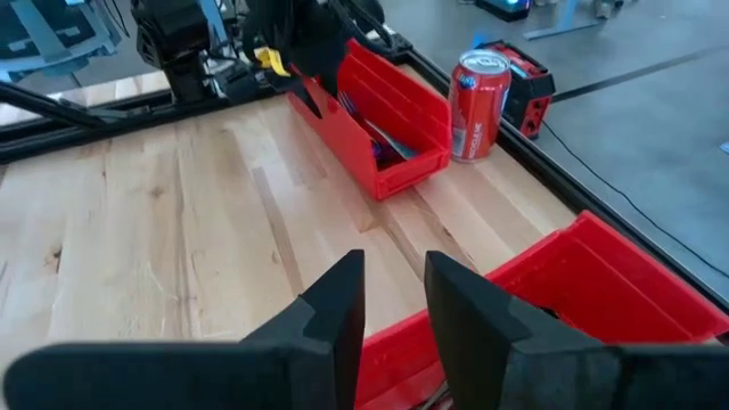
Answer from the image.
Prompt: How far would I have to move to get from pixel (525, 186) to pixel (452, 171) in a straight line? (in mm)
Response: Around 88 millimeters.

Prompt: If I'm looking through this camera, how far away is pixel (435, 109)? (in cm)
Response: Around 40.6 centimeters.

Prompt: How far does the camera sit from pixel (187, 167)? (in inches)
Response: Around 19.3 inches.

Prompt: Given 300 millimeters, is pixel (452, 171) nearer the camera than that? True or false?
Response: False.

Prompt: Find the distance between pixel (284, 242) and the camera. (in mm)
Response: Around 402 millimeters.

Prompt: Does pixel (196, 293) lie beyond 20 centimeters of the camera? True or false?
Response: True.

